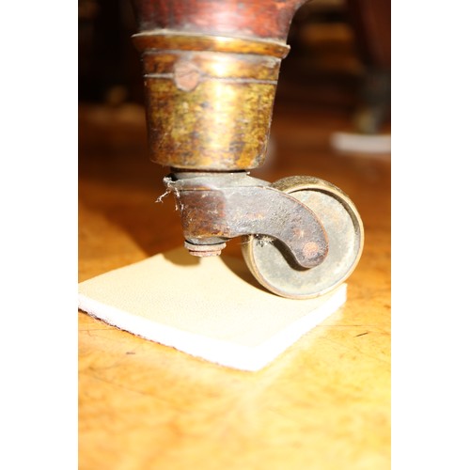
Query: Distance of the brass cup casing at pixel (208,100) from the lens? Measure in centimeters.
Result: 25.1 centimeters
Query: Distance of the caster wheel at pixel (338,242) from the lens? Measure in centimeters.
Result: 28.6 centimeters
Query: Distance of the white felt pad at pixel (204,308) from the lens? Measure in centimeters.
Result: 27.7 centimeters
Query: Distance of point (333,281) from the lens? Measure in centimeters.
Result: 28.5 centimeters
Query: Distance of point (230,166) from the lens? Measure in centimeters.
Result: 25.8 centimeters
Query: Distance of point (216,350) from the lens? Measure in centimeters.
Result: 25.6 centimeters
